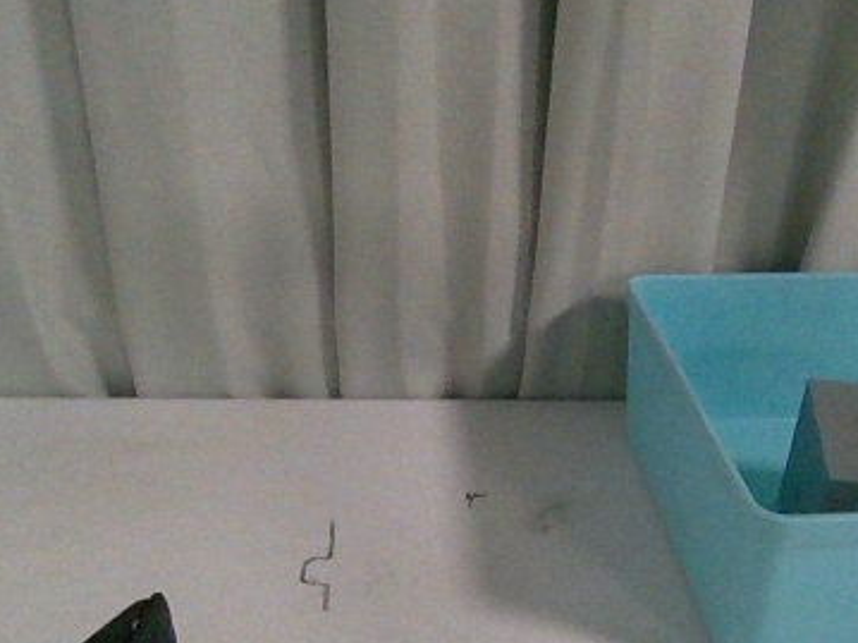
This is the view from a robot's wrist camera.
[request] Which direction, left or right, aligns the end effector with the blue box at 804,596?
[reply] Right
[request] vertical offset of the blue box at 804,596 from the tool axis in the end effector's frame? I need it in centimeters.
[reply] Down by 19.7 centimetres
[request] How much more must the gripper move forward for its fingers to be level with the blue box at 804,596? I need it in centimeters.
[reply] 22.7 centimetres
